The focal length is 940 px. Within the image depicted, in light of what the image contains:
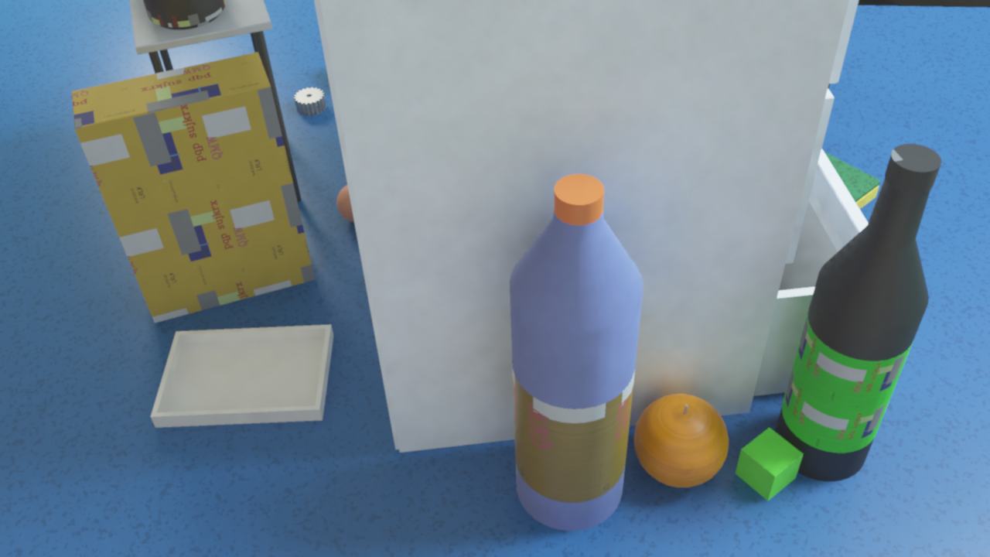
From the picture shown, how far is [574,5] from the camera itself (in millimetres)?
542

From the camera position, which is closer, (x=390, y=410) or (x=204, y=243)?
(x=390, y=410)

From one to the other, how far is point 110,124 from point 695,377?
53.1cm

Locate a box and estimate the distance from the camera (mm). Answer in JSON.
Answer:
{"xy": [196, 183], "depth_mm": 849}

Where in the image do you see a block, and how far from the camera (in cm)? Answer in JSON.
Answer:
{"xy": [769, 463], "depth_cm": 75.0}

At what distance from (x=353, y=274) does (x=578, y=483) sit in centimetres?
37.7

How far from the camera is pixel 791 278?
0.896 metres

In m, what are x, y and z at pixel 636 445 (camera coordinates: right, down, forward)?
(0.115, 0.135, 0.761)

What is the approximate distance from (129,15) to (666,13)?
109.3cm

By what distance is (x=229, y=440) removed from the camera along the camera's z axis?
828mm

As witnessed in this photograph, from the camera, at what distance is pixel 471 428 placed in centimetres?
80.1

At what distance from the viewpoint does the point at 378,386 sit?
34.13 inches

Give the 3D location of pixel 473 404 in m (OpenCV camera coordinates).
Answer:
(-0.018, 0.105, 0.780)

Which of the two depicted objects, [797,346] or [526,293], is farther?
[797,346]

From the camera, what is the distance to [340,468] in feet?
2.634

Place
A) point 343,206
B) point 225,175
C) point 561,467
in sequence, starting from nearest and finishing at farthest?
1. point 561,467
2. point 225,175
3. point 343,206

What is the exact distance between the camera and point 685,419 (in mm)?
741

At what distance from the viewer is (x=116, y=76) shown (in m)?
1.276

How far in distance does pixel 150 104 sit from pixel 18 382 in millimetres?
304
